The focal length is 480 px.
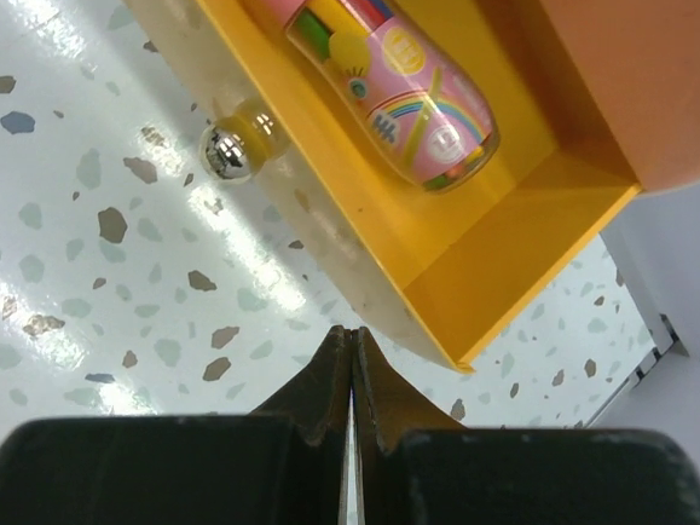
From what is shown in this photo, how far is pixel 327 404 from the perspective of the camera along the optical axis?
0.273ft

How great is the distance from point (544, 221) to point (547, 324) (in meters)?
0.229

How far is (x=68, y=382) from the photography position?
0.946ft

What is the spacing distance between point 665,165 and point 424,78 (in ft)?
0.338

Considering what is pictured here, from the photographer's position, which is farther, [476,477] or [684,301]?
[684,301]

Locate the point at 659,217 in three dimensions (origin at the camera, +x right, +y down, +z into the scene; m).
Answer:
(0.274, -0.040, 0.415)

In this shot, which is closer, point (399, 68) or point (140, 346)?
point (399, 68)

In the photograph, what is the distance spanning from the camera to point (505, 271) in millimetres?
209

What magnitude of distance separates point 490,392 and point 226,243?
0.255 metres

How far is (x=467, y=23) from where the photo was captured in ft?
0.828

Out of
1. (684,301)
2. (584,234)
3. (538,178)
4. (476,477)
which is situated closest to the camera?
(476,477)

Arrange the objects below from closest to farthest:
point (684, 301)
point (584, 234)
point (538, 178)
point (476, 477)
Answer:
point (476, 477)
point (584, 234)
point (538, 178)
point (684, 301)

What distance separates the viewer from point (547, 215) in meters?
0.222

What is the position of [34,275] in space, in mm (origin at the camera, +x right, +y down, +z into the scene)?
(-183, 7, 275)

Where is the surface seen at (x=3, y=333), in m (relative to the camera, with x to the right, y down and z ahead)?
(-0.201, 0.041, 0.273)

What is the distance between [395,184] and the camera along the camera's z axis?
25.3 centimetres

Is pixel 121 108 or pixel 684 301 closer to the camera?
pixel 121 108

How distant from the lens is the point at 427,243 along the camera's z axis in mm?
257

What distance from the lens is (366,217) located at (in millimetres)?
247

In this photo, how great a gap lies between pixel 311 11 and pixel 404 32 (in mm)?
40

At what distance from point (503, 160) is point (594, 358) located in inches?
10.91

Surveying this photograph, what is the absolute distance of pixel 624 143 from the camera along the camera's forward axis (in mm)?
191

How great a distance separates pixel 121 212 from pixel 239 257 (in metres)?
0.076
